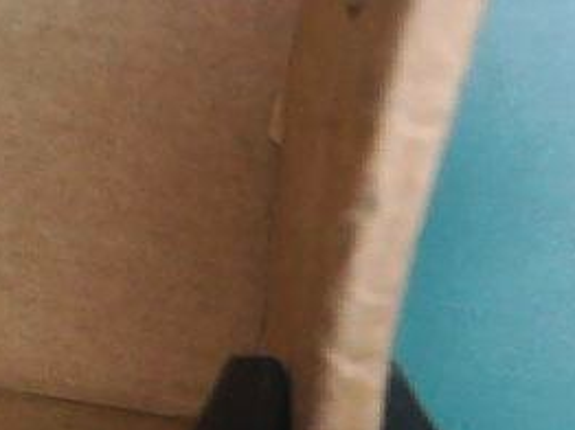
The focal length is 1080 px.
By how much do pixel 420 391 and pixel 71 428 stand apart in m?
0.067

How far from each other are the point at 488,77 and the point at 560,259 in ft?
0.124

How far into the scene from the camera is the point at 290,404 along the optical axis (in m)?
0.108

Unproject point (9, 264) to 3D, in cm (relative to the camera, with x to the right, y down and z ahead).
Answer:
(-5.2, 0.9, 20.4)

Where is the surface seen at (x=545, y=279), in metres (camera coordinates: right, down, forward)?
(0.050, 0.012, 0.209)

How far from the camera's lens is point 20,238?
203mm

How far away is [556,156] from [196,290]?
0.072 meters

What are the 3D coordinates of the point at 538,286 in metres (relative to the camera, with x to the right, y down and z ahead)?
(0.048, 0.014, 0.210)

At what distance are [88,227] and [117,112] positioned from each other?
2.3 centimetres

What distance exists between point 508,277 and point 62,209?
8.6 centimetres

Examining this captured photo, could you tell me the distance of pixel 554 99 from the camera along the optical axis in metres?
0.203

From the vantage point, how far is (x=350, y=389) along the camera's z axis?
0.087 metres

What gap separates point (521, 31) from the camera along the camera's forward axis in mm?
201

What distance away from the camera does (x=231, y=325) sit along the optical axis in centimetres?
20.1

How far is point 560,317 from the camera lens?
0.691 feet

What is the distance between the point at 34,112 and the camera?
194mm

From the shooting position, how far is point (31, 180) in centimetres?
19.9

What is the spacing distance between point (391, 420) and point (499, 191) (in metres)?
0.111
